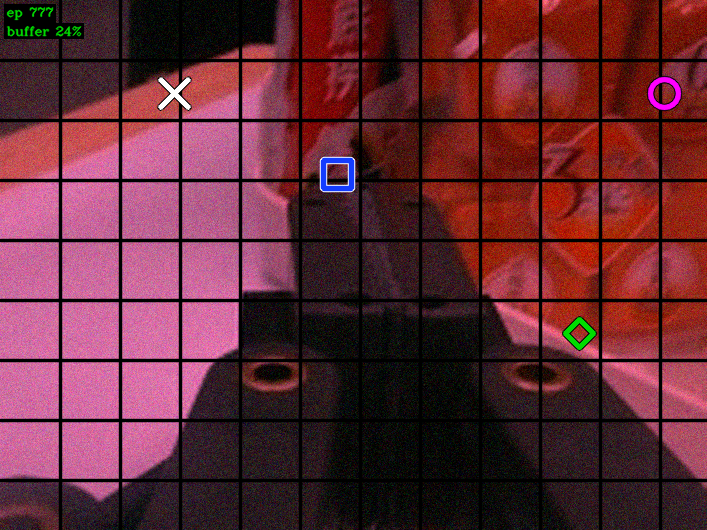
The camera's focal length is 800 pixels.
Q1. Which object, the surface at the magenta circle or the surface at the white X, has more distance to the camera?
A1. The surface at the white X

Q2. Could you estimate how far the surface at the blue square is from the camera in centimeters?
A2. 32.1 centimeters

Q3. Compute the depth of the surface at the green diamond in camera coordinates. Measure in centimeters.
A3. 32.8 centimeters

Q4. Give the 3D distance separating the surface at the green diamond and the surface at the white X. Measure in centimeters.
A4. 32.5 centimeters

